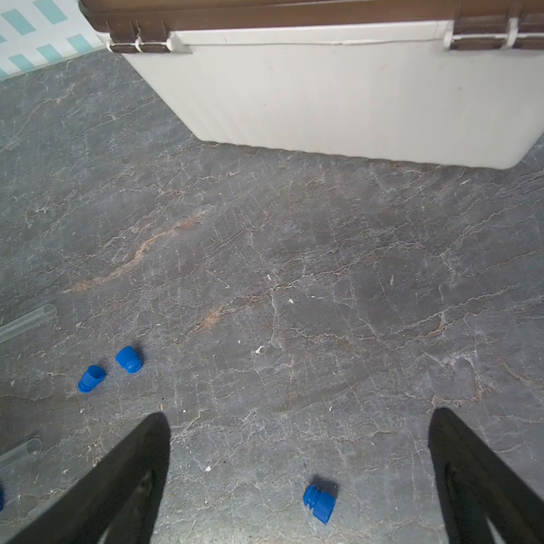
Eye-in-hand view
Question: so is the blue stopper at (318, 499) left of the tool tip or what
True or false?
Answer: False

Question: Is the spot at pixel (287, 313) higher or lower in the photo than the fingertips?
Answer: Higher

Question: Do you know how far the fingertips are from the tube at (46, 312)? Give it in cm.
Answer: 35.4 centimetres

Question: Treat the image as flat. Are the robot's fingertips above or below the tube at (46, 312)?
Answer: Below

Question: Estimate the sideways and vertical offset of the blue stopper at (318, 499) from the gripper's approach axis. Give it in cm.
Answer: Right 1.5 centimetres, then down 14.3 centimetres

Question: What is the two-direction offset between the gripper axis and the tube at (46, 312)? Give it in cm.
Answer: Left 27.0 centimetres, then down 10.2 centimetres

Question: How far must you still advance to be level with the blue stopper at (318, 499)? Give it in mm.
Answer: 58 millimetres

